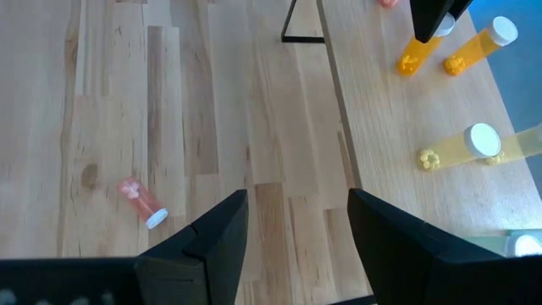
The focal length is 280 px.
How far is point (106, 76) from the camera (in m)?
0.364
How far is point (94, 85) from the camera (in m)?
0.357
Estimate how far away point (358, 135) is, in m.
0.254
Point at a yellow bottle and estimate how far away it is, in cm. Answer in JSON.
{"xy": [497, 35], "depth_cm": 24.7}
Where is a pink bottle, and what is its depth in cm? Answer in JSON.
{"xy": [151, 212], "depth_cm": 32.9}
